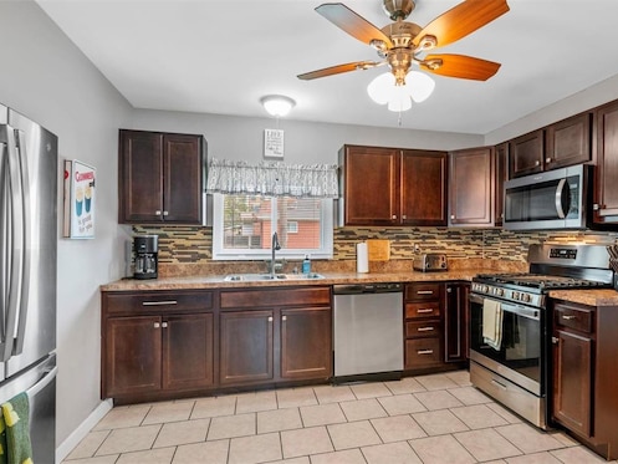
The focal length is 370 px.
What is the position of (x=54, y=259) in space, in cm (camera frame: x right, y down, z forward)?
(-112, 12, 172)

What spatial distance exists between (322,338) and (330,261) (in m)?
0.90

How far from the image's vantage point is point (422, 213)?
365 centimetres

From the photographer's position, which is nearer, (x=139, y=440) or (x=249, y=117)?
(x=139, y=440)

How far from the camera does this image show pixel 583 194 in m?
2.38

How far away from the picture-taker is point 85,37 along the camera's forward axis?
230 cm

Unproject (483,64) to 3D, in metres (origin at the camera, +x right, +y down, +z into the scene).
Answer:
(0.89, -0.85, 1.80)

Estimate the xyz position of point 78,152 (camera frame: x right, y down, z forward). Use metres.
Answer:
(-1.47, -0.51, 2.48)

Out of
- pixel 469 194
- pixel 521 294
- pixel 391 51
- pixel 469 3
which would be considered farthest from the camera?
pixel 469 194

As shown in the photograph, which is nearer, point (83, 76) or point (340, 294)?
point (83, 76)

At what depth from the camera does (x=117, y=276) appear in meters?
3.19

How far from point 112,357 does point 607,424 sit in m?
3.32

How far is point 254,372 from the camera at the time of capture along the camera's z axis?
3.05 meters

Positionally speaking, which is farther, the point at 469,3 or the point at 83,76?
the point at 83,76

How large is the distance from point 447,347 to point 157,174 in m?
3.03

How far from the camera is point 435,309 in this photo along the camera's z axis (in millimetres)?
3355

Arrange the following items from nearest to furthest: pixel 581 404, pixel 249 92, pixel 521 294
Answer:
pixel 581 404
pixel 521 294
pixel 249 92

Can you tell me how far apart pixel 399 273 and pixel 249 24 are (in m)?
2.68

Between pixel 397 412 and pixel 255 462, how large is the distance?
1.10 m

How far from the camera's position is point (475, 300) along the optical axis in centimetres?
304

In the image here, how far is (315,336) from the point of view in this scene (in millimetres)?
3141

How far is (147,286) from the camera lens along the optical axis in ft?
9.50

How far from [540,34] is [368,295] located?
7.30ft
